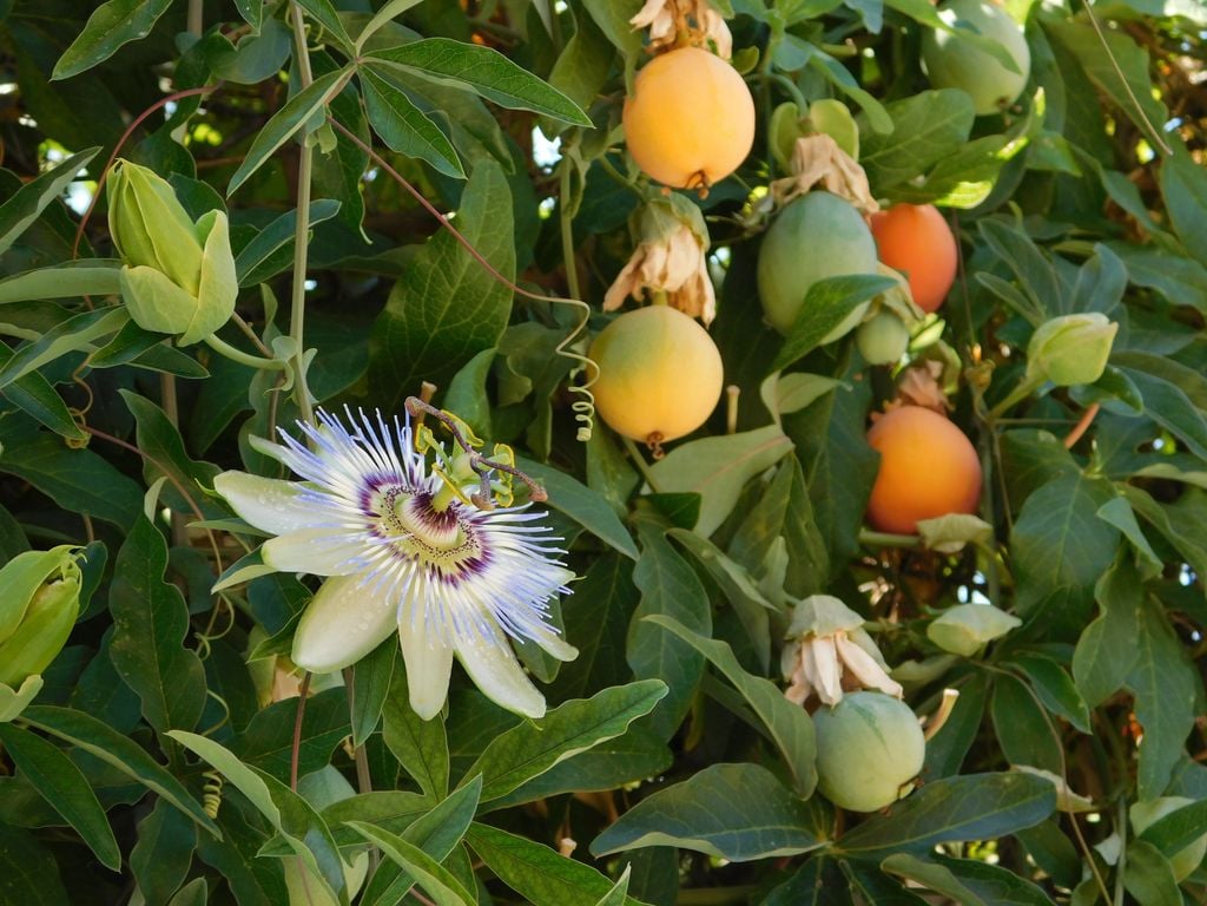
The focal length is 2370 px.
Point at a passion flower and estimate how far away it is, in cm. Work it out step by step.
Location: (406, 560)
Opposite edges: (254, 445), (572, 658)
Apparent span = sqrt((572 - 254)^2 + (658 - 445)^2) = 383 px
Real span ≈ 10.2 cm
Depth = focal length * real span / apparent span = 2370 * 10.2 / 383 = 63.1 cm
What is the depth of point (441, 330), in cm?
74.5
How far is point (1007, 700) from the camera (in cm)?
81.2
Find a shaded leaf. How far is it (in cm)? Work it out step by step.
Location: (717, 816)
Opposite edges: (592, 844), (809, 814)
Apparent span = sqrt((809 - 592)^2 + (844 - 814)^2) = 219 px
Real span ≈ 6.7 cm
Depth = focal length * real span / apparent span = 2370 * 6.7 / 219 = 72.5 cm
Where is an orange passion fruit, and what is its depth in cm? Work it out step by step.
Location: (688, 118)
Opposite edges: (688, 188), (690, 47)
Apparent span = sqrt((690 - 688)^2 + (188 - 47)^2) = 141 px
Real span ≈ 4.5 cm
Depth = focal length * real span / apparent span = 2370 * 4.5 / 141 = 75.6 cm
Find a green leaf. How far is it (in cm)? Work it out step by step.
Location: (447, 297)
Opposite edges: (389, 408), (505, 179)
Apparent span = sqrt((505 - 389)^2 + (408 - 179)^2) = 257 px
Real span ≈ 8.1 cm
Depth = focal length * real span / apparent span = 2370 * 8.1 / 257 = 74.7 cm
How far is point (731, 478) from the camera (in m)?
0.799
